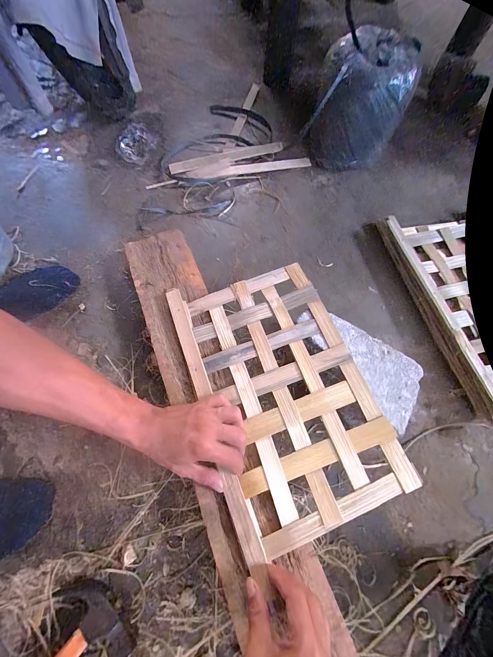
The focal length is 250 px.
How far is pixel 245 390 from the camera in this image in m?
0.359

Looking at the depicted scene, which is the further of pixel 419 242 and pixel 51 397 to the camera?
pixel 419 242

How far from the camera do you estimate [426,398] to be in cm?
41.5

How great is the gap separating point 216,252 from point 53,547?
51.6 centimetres

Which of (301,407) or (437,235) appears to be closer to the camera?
(301,407)

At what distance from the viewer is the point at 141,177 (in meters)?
0.597

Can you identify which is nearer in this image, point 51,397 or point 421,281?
point 51,397

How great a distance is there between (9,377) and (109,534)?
257 mm

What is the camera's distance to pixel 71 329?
0.447 metres

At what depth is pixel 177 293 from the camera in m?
0.409

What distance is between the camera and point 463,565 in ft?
1.076

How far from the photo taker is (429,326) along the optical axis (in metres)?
0.437

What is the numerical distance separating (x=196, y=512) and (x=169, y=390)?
6.69 inches

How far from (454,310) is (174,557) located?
568mm

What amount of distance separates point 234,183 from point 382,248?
36.3 centimetres

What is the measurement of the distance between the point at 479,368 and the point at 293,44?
114.6 cm

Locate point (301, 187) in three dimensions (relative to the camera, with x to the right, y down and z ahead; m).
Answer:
(0.131, -0.336, 0.602)

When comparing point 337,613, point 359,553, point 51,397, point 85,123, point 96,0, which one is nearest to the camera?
point 51,397

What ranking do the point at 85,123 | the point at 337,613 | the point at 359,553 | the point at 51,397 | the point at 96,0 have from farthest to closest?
the point at 85,123
the point at 96,0
the point at 359,553
the point at 337,613
the point at 51,397

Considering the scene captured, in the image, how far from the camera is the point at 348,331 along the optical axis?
38.8 centimetres

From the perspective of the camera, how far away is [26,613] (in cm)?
30.8

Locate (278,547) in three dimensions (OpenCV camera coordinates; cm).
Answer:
(3.7, 25.2, 29.0)

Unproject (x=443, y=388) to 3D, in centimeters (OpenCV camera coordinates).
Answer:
(32.9, 10.0, 42.2)
